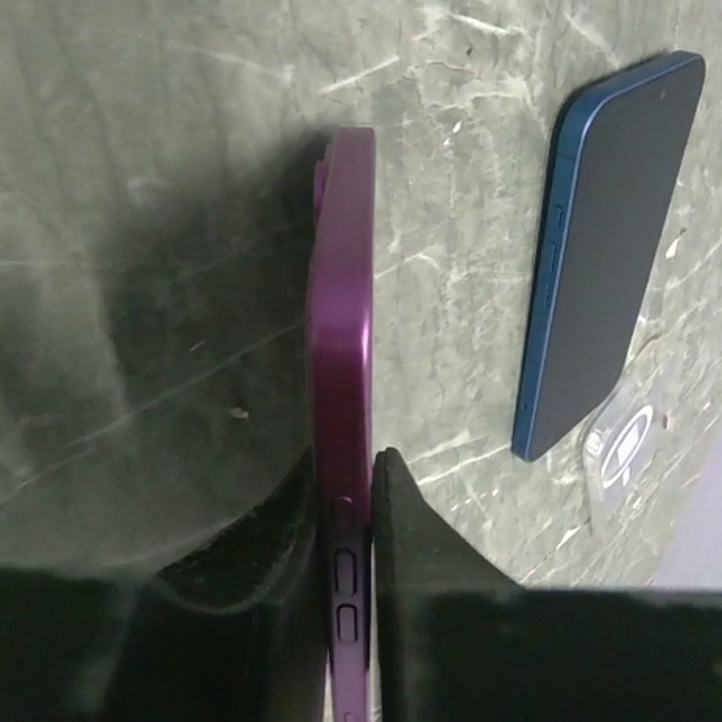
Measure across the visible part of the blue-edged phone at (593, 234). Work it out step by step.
Real size ≈ 14.7 cm
Endpoints: (531, 459), (641, 64)
Size in the image = √((641 − 531)² + (459 − 64)²) = 410 px
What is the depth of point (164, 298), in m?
0.121
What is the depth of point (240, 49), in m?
0.110
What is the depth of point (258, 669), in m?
0.062
